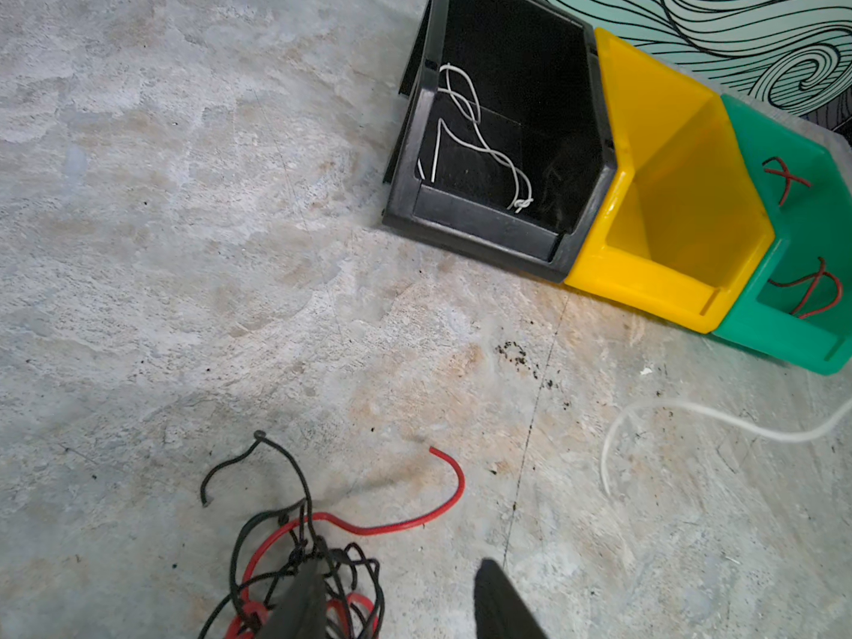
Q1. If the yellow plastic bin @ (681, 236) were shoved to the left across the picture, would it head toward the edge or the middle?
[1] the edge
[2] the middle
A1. 2

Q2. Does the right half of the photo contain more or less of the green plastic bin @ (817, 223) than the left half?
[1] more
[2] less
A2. 1

